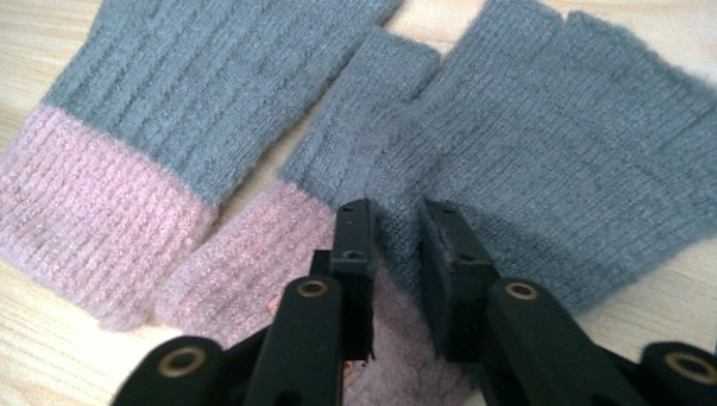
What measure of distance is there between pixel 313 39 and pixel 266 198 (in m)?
0.06

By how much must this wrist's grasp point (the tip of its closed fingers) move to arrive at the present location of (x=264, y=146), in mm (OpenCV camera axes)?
(-40, -25, 10)

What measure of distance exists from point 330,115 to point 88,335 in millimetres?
117

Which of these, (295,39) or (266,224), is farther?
(295,39)

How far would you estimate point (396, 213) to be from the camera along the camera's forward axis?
0.09 meters

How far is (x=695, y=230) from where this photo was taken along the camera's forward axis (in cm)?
10.1

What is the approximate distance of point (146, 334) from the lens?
12.7 centimetres

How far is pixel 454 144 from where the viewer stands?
0.09 metres

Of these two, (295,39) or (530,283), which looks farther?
(295,39)

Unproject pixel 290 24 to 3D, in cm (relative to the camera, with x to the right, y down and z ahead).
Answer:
(-2.4, -6.4, 13.1)

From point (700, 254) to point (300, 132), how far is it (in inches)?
4.93

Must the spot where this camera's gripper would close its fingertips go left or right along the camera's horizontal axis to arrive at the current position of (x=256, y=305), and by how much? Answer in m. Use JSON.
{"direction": "left", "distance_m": 0.035}

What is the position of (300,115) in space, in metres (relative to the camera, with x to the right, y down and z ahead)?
(-0.020, -0.030, 0.129)

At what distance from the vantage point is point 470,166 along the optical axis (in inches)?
3.60

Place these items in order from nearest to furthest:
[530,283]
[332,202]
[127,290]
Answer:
[530,283] < [332,202] < [127,290]

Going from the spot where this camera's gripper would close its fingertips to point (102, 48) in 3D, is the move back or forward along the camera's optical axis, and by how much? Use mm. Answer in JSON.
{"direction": "forward", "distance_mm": 30}

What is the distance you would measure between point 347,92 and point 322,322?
89 mm

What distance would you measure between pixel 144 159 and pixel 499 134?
11.5 centimetres

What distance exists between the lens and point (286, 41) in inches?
5.13

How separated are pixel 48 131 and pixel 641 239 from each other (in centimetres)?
19.5

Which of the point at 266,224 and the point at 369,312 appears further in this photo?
the point at 266,224

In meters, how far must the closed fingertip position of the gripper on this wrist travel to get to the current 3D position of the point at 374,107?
0.04

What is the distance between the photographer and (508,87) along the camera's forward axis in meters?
0.11

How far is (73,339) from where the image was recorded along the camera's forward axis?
132 millimetres

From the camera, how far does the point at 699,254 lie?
0.10 m

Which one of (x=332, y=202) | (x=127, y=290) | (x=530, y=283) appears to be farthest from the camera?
(x=127, y=290)

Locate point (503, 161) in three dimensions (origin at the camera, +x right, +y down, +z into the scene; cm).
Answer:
(3.9, -1.1, 9.8)
